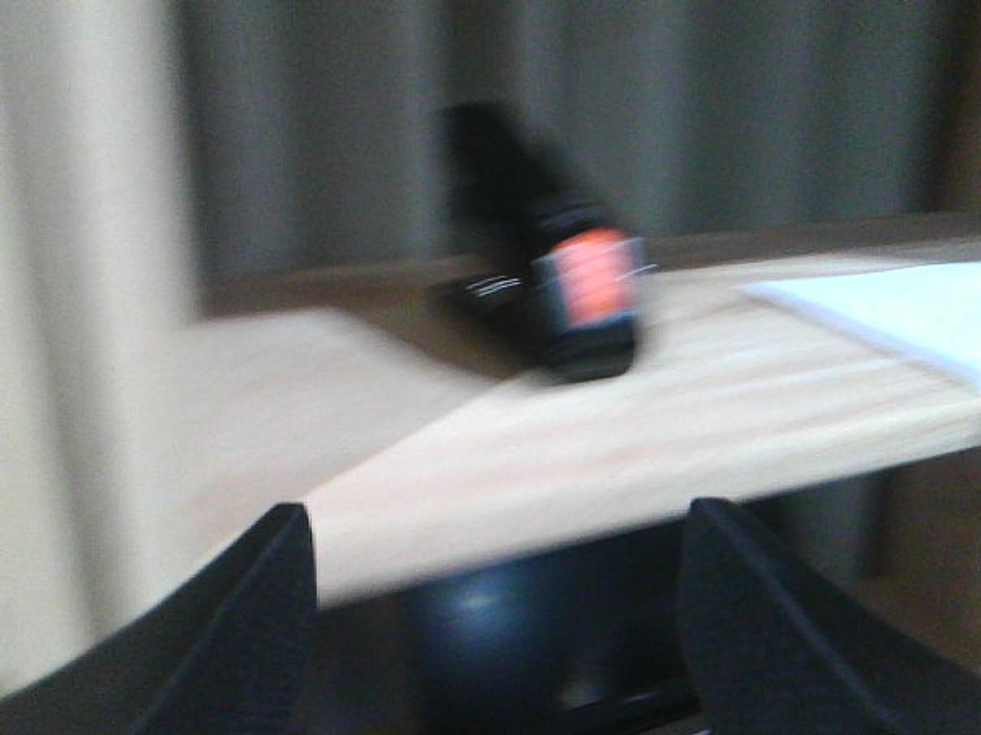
Q: Which direction, left or right, aligns the end effector with the paper?
A: Right
Q: How far does the paper lie from the point of view of this shot?
A: 31.6 centimeters
